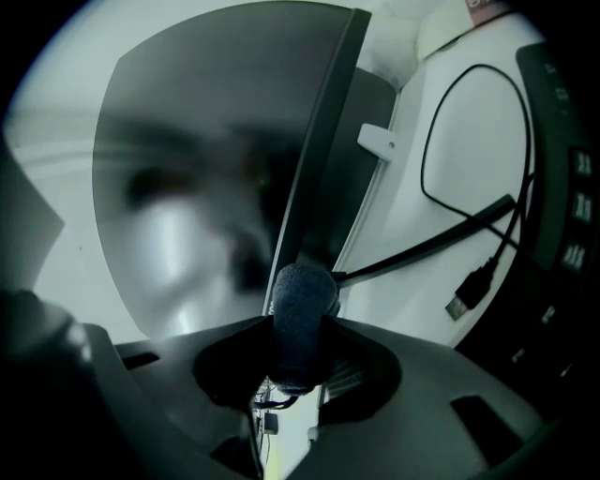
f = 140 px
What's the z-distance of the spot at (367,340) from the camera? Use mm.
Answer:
58 mm.
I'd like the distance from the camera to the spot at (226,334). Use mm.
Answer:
62 mm.
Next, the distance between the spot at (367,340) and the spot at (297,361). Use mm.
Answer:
49 mm.
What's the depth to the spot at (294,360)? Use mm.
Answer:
76 mm.
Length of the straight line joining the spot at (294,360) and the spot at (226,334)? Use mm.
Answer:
47 mm.
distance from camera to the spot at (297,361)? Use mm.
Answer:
76 mm.
